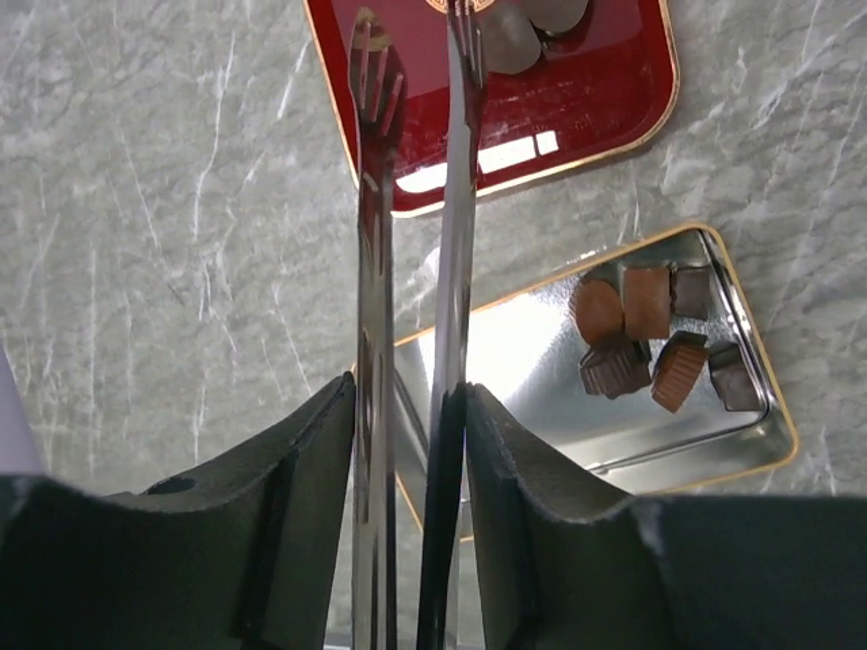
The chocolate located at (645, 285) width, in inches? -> 0.8 in.
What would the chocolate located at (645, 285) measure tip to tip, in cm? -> 3.5 cm.
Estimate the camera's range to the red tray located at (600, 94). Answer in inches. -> 10.3 in.
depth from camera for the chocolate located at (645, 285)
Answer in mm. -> 260 mm.
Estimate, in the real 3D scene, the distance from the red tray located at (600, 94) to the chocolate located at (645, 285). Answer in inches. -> 3.8 in.
